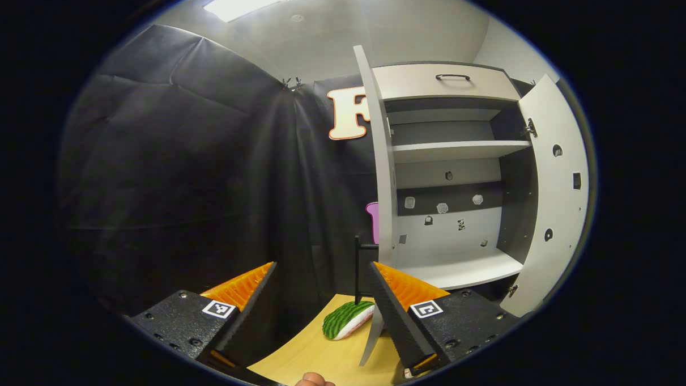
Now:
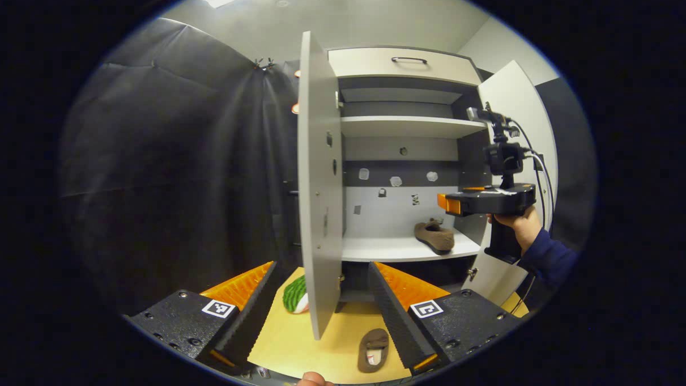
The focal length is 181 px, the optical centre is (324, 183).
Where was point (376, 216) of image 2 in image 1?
[421, 244]
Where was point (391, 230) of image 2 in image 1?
[435, 257]
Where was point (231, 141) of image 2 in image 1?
[267, 170]
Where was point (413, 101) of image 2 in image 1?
[454, 121]
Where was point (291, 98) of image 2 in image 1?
[326, 123]
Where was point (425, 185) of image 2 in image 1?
[471, 209]
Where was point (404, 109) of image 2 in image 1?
[446, 130]
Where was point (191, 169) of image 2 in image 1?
[226, 203]
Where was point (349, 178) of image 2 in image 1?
[396, 208]
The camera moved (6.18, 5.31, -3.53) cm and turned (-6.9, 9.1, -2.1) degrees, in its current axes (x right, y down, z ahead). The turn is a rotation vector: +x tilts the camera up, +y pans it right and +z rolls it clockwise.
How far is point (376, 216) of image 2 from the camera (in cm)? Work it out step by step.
Same point in image 1: (421, 244)
Lens distortion: too large to triangulate
Depth ~ 69.8 cm
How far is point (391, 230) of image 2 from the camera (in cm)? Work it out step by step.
Same point in image 1: (435, 257)
Lens distortion: too large to triangulate
Depth ~ 69.1 cm
